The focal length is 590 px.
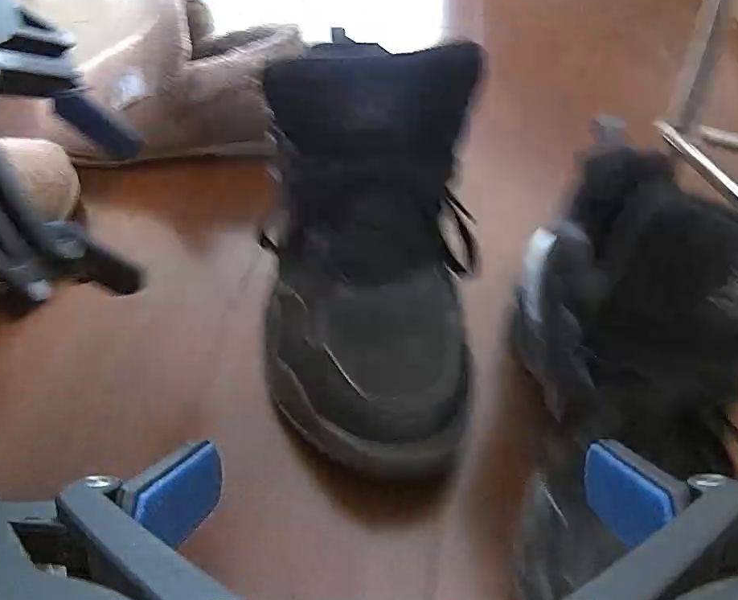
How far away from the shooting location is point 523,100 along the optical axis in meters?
0.551

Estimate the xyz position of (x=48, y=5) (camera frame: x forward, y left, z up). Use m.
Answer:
(0.757, 0.503, 0.455)

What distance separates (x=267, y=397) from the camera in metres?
0.305

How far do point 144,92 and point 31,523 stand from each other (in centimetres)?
42.7

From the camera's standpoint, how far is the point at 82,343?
32.0 cm

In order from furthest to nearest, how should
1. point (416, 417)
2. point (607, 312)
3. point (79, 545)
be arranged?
point (416, 417), point (607, 312), point (79, 545)

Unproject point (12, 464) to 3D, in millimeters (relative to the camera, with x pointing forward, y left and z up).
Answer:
(263, 185, -84)

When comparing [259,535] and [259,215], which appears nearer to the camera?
[259,535]

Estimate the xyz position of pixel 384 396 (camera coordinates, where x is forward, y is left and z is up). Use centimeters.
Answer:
(26.4, -0.7, -4.3)

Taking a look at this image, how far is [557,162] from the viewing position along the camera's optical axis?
0.475 metres

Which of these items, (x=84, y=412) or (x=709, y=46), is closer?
(x=84, y=412)

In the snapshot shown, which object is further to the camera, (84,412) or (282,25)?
(282,25)

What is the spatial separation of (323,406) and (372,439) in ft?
0.091

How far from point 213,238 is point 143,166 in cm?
11.4

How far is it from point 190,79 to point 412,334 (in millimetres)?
285

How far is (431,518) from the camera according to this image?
0.263 metres

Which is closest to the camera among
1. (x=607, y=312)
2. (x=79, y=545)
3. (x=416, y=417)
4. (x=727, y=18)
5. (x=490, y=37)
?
(x=79, y=545)

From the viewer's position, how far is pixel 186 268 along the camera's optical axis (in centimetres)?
36.7

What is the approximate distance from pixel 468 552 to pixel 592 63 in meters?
0.602

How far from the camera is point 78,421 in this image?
0.285 m

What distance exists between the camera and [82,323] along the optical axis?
0.331 m

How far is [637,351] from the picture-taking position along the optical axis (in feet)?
0.682

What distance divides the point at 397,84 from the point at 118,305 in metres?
0.207
